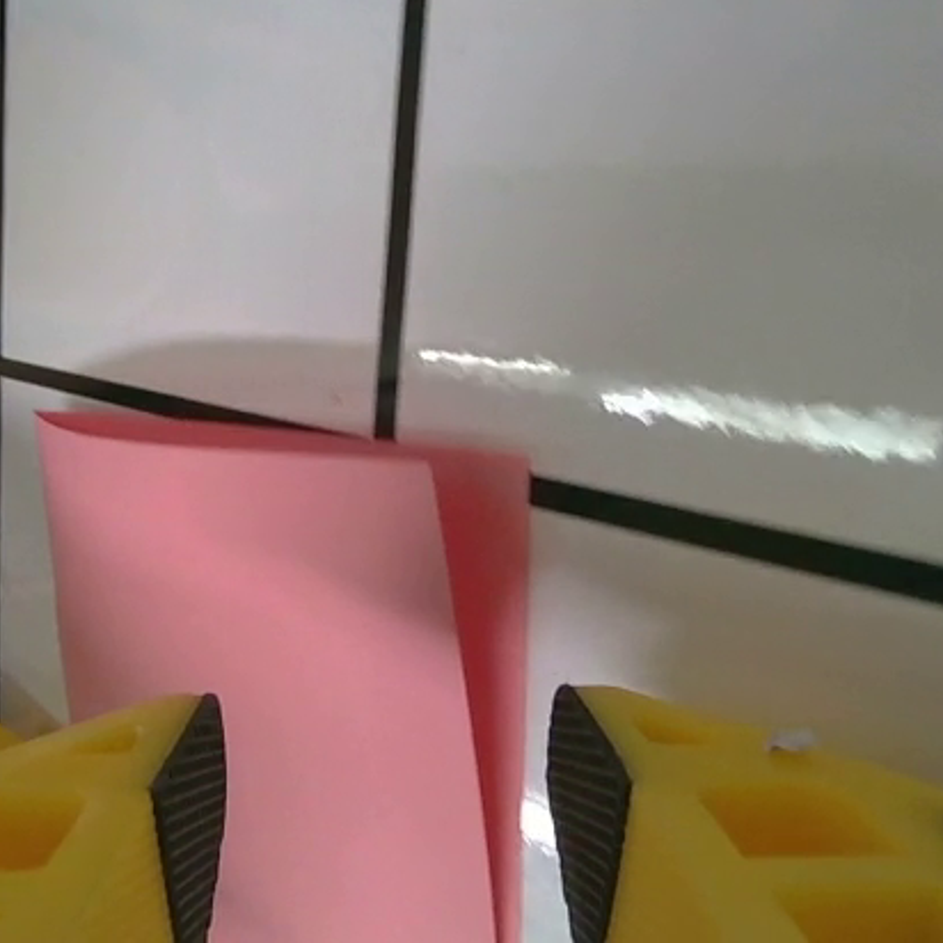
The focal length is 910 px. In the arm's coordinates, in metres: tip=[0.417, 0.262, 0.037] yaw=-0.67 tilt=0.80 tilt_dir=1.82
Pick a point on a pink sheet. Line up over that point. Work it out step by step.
Pink sheet: pixel (330, 582)
Going straight down, the gripper lands at: (506, 679)
Offset right in the picture ~ -0.025 m
Offset up in the picture ~ 0.009 m
Picture right, in the arm's axes = (cos(yaw), sin(yaw)) = (cos(-0.67), sin(-0.67)) = (0.784, -0.621)
Picture up, in the arm's axes = (-sin(yaw), cos(yaw)) = (0.621, 0.784)
Move = offset right * picture right + offset up * picture up = -0.025 * (0.784, -0.621) + 0.009 * (0.621, 0.784) = (-0.014, 0.023) m
Goal = tip + move = (0.417, 0.262) + (-0.014, 0.023) = (0.403, 0.285) m
Distance to move = sqrt((-0.014)**2 + 0.023**2) = 0.027 m
Lined up to begin with (within 0.02 m)? 0.027 >= 0.02, so no
